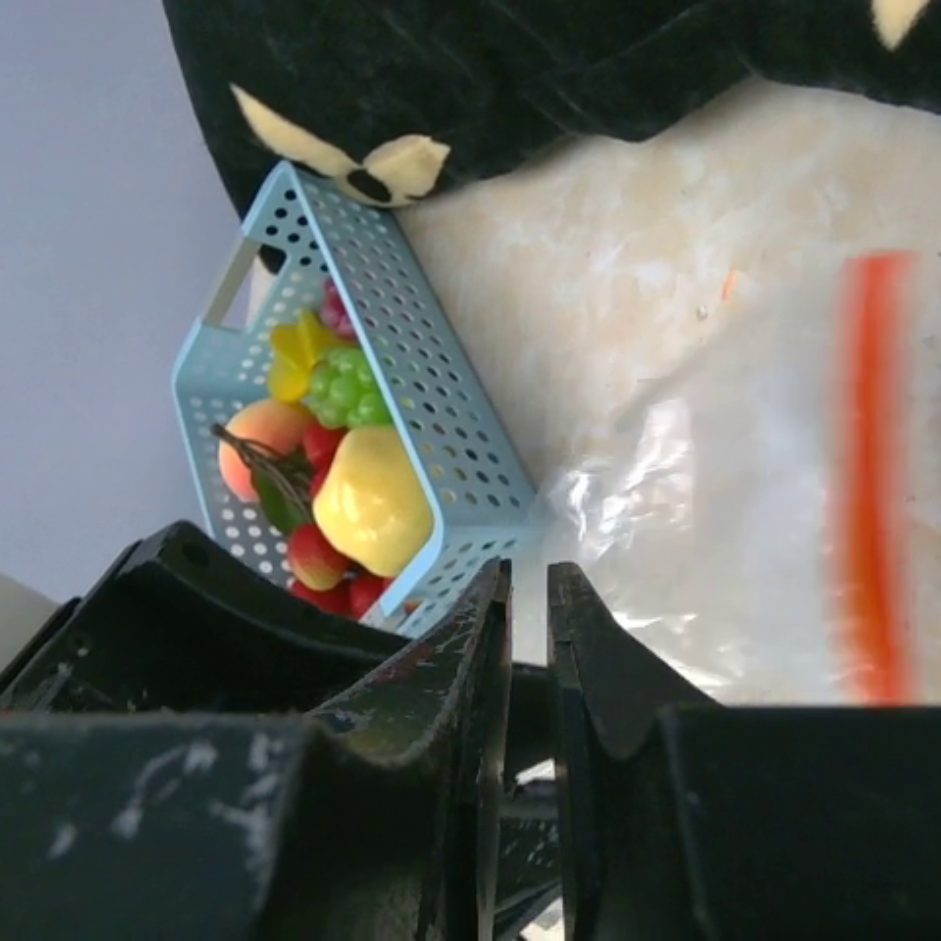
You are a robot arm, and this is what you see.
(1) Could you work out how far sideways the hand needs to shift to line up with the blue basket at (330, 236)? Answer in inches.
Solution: left by 5
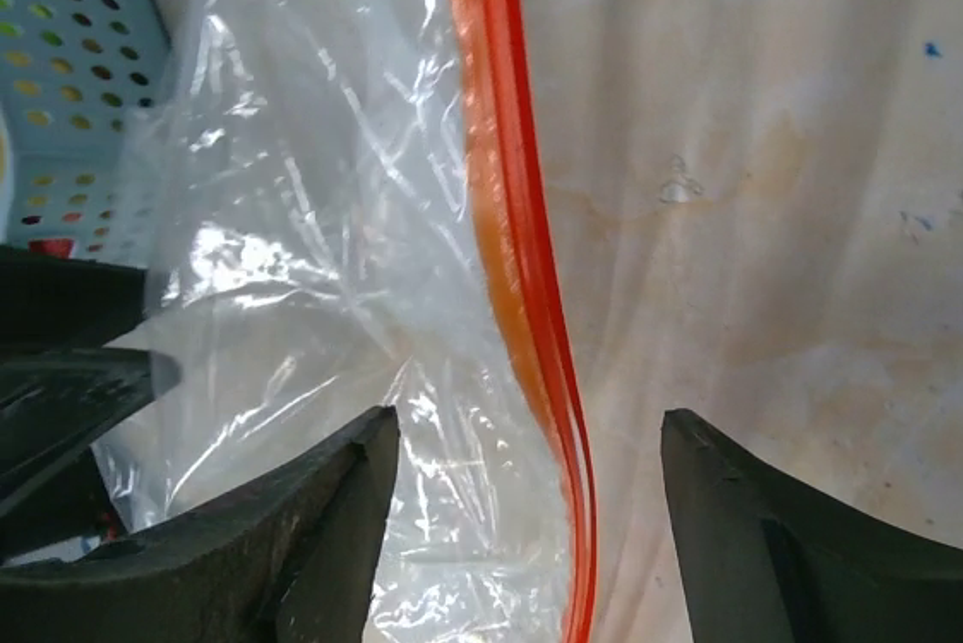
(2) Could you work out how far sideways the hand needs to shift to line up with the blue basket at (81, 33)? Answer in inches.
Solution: left by 8
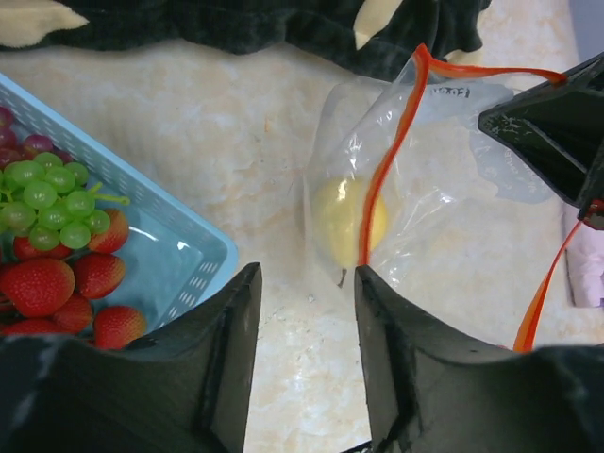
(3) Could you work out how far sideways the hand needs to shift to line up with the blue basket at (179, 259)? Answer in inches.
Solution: left by 5
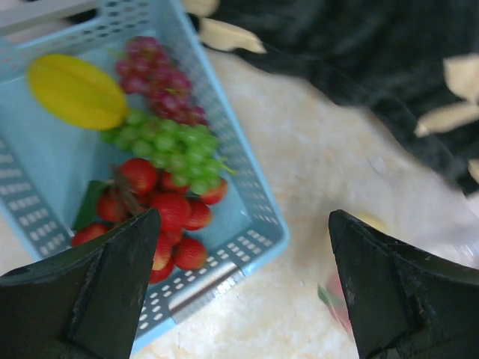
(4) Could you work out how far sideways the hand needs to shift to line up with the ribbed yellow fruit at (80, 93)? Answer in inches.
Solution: left by 6
